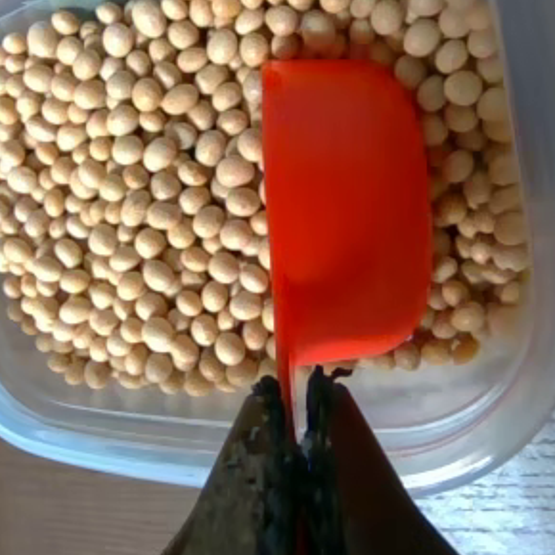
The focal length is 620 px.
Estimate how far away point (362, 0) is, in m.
0.121
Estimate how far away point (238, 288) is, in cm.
14.2
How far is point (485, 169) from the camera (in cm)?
11.9
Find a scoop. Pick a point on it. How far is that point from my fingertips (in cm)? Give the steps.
Where the fingertips would meet: pixel (281, 444), depth ≈ 9.5 cm
Scoop: pixel (347, 184), depth ≈ 10.8 cm
Forward = object depth − fingertip depth = 10.8 − 9.5 = 1.3 cm
Right of the fingertips ≈ 1.1 cm
Down from the fingertips ≈ -4.0 cm
Total distance = √(forward² + right² + down²) = √(1.3² + 1.1² + (-4.0)²) = 4.3 cm
